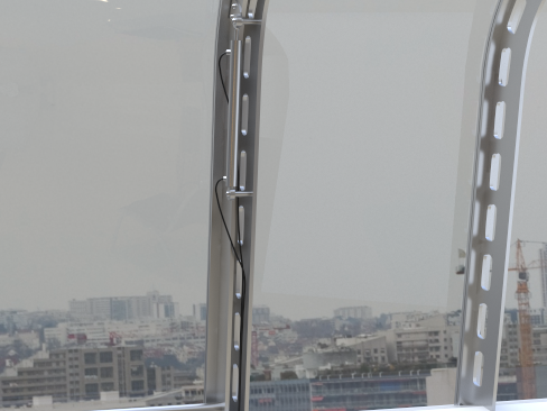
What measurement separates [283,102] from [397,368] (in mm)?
1751

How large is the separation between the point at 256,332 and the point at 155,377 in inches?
24.8

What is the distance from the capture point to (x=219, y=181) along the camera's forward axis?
17.2 ft

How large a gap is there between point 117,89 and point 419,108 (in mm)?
1751

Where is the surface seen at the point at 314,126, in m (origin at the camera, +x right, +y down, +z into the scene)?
(0.22, -0.44, 5.60)

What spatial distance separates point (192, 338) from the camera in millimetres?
5529

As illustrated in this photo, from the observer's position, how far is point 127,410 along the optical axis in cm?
530

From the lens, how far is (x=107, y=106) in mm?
5207

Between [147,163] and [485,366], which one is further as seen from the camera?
[485,366]

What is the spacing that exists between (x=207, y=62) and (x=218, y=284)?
121 centimetres

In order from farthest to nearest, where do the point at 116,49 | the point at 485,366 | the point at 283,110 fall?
1. the point at 485,366
2. the point at 283,110
3. the point at 116,49

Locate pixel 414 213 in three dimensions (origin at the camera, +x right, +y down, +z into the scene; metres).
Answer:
(0.82, 0.05, 5.88)

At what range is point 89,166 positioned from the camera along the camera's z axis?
5215 mm

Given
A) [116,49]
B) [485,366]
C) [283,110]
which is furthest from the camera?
[485,366]

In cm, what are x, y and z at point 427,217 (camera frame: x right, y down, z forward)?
(90, 7, 591)

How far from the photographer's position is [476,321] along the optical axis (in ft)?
19.8

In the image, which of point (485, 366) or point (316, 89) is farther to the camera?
point (485, 366)

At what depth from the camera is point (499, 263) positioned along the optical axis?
582cm

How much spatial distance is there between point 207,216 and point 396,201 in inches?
44.6

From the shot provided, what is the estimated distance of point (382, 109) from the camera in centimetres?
572

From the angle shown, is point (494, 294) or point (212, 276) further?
point (494, 294)

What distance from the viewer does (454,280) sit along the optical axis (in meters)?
6.02

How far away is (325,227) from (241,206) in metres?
0.57
